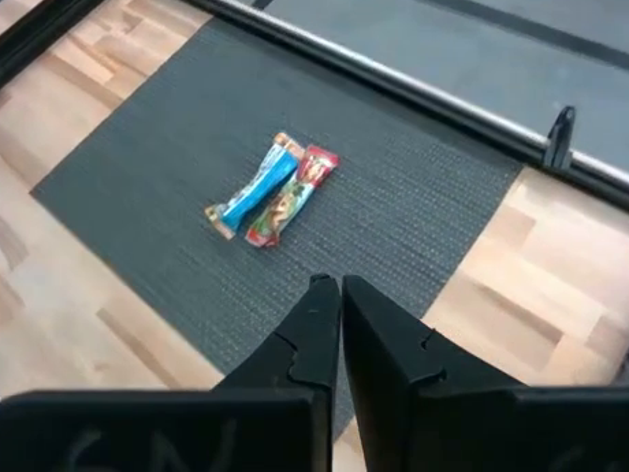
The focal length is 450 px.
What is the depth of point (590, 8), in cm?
164.9
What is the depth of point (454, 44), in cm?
167.6
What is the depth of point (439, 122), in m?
0.510
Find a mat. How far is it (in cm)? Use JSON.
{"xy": [417, 212], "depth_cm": 46.7}
